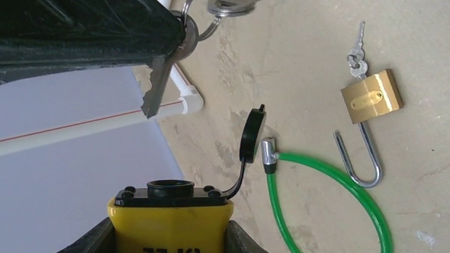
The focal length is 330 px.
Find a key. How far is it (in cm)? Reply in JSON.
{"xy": [156, 91], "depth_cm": 11.9}
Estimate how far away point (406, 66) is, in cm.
33.8
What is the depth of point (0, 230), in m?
0.658
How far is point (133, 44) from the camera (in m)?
0.110
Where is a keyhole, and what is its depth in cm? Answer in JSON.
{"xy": [169, 188], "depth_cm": 12.7}
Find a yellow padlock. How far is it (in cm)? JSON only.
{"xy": [170, 248], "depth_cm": 12.2}
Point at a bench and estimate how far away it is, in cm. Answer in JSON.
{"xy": [441, 80], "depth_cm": 31.7}
